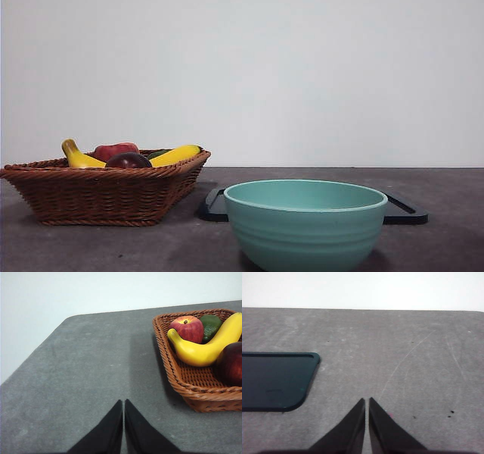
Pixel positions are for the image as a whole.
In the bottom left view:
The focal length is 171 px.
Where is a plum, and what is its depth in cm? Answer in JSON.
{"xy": [231, 363], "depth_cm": 25.5}
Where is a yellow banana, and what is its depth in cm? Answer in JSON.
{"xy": [206, 346], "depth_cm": 30.0}
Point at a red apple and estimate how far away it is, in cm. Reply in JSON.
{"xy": [187, 328], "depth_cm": 32.5}
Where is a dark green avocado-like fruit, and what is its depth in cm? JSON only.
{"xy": [210, 326], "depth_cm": 36.2}
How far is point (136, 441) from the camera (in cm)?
7.6
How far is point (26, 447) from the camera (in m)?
0.23
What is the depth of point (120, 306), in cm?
69.1
